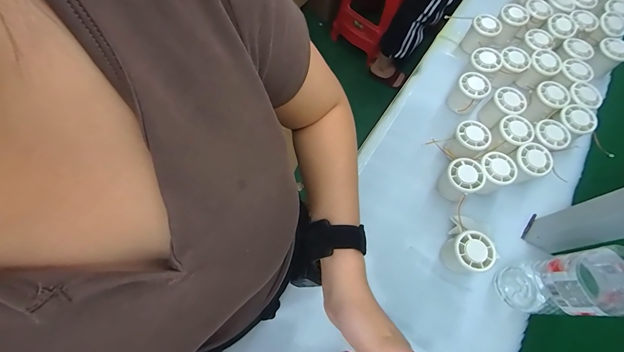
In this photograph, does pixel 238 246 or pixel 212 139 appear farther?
pixel 238 246

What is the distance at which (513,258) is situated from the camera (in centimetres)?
47.2

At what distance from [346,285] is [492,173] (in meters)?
0.345

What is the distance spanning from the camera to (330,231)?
27.9 centimetres

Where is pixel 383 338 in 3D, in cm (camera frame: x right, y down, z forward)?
(5.3, 12.1, 22.7)

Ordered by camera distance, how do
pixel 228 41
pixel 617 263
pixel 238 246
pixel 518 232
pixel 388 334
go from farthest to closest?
pixel 518 232
pixel 617 263
pixel 388 334
pixel 238 246
pixel 228 41

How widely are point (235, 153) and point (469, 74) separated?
0.525 meters

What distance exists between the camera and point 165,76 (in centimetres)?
14.3

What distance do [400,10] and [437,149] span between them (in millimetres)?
1071

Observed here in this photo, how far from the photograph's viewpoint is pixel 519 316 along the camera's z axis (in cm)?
43.6

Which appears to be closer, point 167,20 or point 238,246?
point 167,20

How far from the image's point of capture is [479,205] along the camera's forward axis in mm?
503

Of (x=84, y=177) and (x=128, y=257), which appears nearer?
(x=84, y=177)

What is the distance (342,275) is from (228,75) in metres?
0.180

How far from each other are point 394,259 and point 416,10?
3.928ft

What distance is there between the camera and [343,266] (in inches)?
10.21

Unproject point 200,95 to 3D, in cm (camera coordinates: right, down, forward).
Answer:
(-5.7, -4.1, 15.5)

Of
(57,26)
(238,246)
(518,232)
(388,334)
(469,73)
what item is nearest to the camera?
(57,26)

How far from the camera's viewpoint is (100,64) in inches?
5.08

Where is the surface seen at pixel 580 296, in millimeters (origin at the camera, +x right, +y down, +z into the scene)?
(282, 126, 319)

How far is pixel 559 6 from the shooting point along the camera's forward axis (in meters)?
0.629

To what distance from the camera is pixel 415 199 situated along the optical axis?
510 mm

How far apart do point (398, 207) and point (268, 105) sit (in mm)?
378
